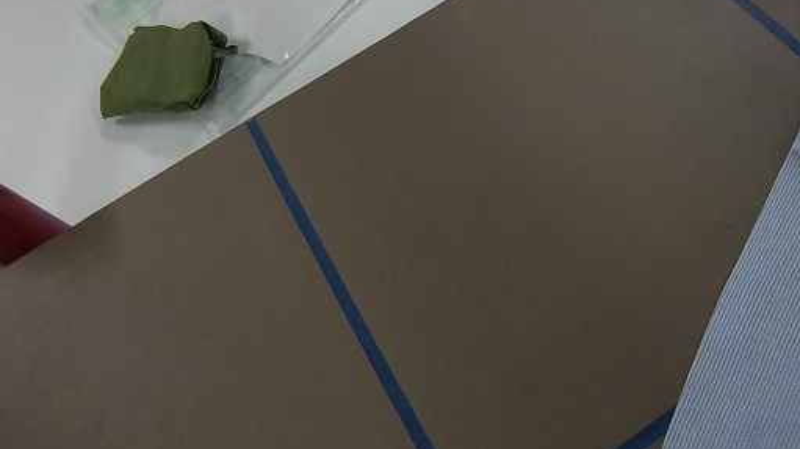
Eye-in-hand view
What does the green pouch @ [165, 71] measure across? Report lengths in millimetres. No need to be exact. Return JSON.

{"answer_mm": 130}

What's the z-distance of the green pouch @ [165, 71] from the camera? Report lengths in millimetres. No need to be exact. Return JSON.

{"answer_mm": 790}

